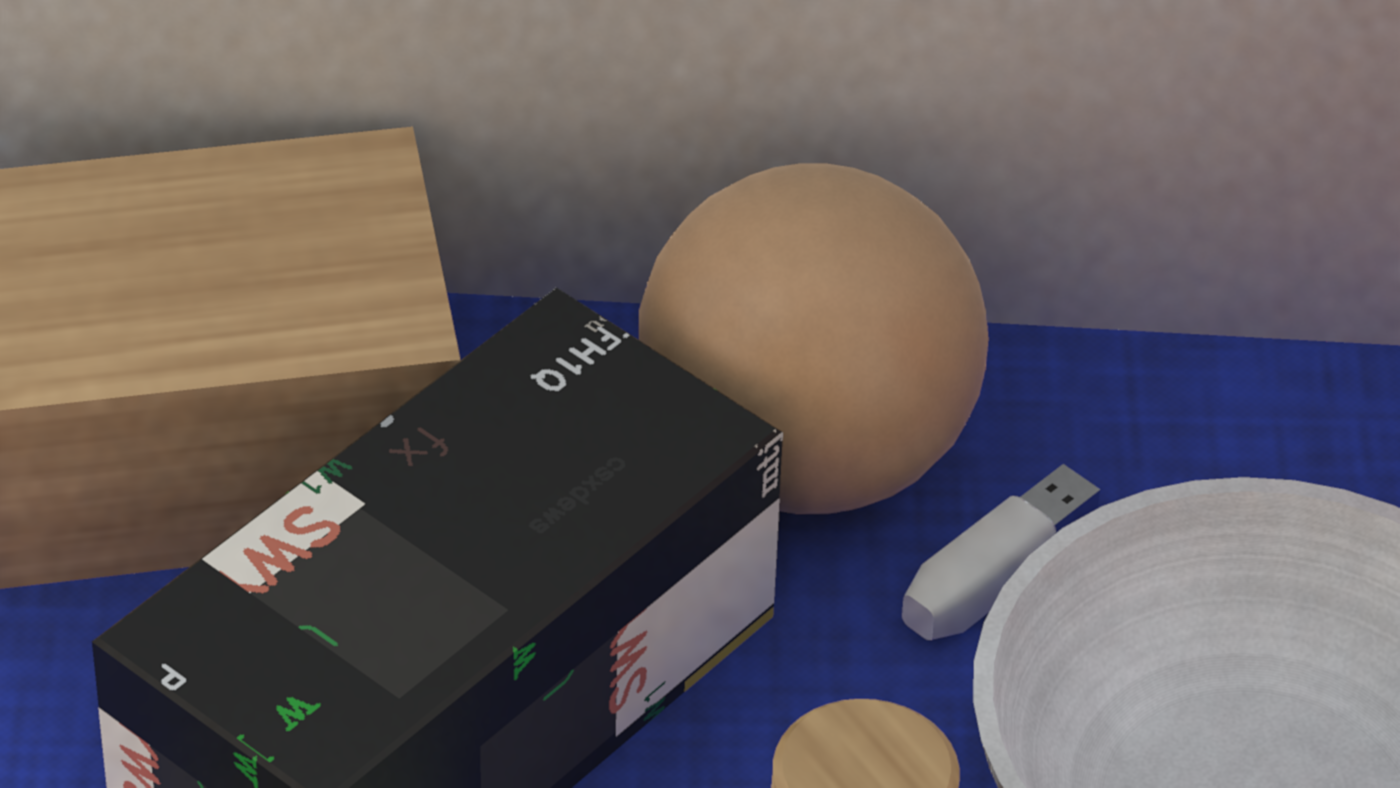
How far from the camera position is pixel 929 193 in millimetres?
778

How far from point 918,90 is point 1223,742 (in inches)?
4.67

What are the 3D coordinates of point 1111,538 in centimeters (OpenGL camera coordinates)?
(6.4, -2.3, -72.7)

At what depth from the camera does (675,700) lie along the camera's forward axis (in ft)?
2.42

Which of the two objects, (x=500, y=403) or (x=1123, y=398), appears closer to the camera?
(x=500, y=403)

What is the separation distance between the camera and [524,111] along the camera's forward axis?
77.0 centimetres

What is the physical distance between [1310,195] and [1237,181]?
0.01 metres

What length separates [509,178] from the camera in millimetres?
781

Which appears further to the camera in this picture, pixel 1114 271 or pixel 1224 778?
pixel 1114 271

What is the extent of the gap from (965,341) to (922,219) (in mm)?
21

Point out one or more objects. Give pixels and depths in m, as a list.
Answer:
- ball (826, 325): 0.726 m

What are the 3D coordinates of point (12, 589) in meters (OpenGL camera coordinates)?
(-0.111, -0.032, -0.751)

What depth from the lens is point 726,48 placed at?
75.8cm

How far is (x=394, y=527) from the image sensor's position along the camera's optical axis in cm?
70.2

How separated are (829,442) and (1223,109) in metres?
0.09

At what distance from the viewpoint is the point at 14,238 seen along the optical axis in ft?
2.46

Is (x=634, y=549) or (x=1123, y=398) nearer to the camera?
(x=634, y=549)

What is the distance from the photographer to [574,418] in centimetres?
71.9
